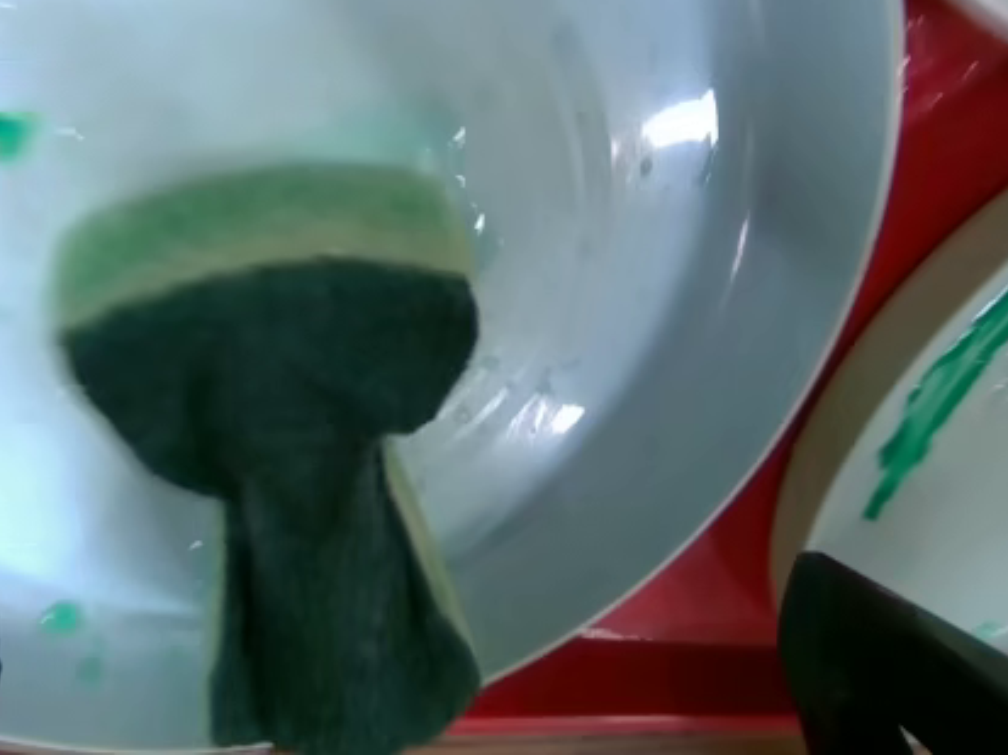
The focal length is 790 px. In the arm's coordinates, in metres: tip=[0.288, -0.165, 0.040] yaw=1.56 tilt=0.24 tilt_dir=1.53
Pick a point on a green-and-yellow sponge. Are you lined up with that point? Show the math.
Green-and-yellow sponge: at (290, 439)
Where the gripper would land: (352, 504)
Error right in the picture ≈ -0.008 m
Error up in the picture ≈ 0.013 m
Picture right, in the arm's axes = (cos(yaw), sin(yaw)) = (cos(1.56), sin(1.56)) = (0.011, 1.000)
Picture up, in the arm's axes = (-sin(yaw), cos(yaw)) = (-1.000, 0.011)
Move = error right × picture right + error up × picture up = -0.008 × (0.011, 1.000) + 0.013 × (-1.000, 0.011) = (-0.013, -0.008) m
Target = tip + move = (0.288, -0.165) + (-0.013, -0.008) = (0.275, -0.173) m
Distance to move = √((-0.013)² + (-0.008)²) = 0.015 m
Lined up (within 0.02 m)? 0.015 < 0.02, so yes
